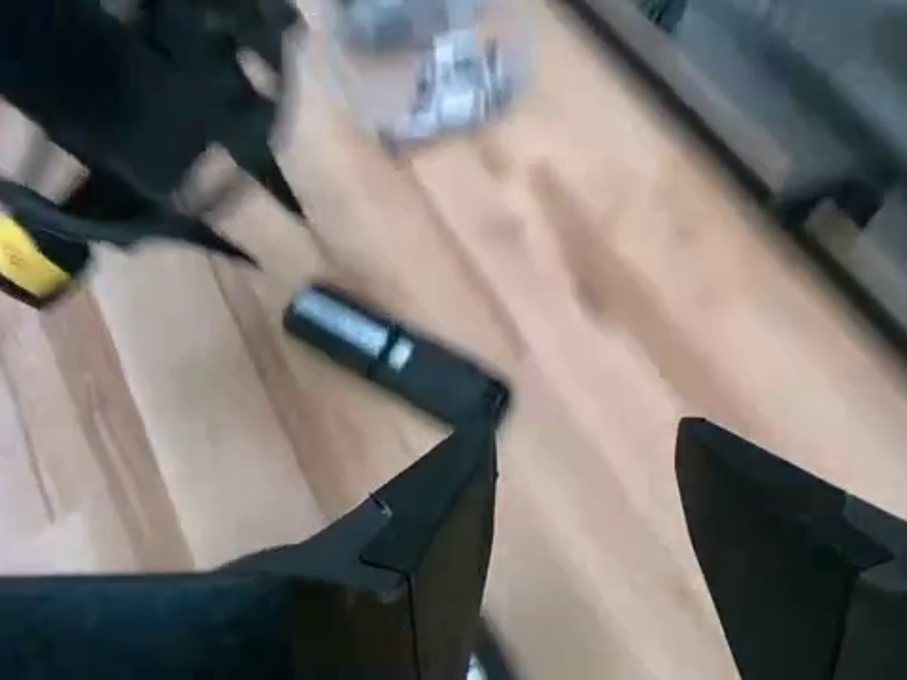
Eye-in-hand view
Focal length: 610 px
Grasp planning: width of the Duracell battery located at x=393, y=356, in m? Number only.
0.037
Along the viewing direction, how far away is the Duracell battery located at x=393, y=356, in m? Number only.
0.357
